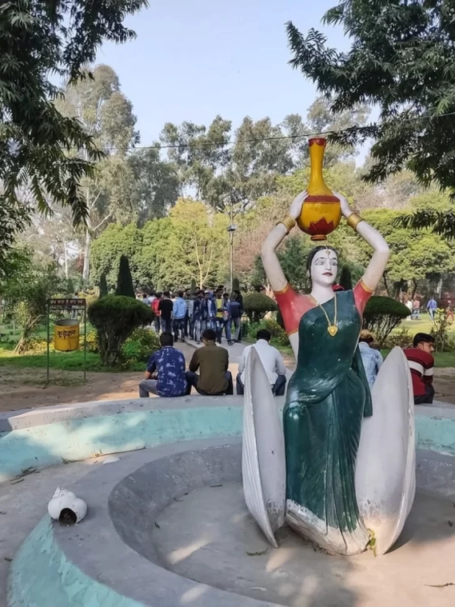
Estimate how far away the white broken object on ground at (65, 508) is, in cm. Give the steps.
Edge pixels: (50, 499), (85, 516)
Actual size ≈ 20.7 cm
Apparent size = √((85 - 50)² + (516 - 499)²) = 39 px
Focal length ≈ 580 px
Distance = focal length · actual size / apparent size = 580 · 20.7 / 39 = 307.8 cm
